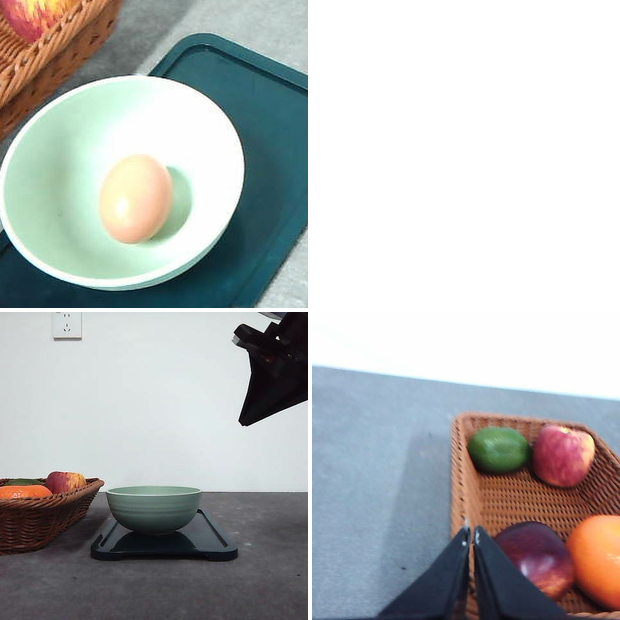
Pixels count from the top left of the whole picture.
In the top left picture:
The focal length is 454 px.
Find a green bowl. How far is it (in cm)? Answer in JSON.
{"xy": [60, 169], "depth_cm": 28.2}
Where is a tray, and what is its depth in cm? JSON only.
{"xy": [291, 128], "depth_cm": 32.4}
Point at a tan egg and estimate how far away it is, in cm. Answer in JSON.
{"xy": [135, 199], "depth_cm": 26.1}
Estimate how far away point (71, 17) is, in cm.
29.9
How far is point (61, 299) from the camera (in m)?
0.277
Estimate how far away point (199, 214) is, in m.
0.282
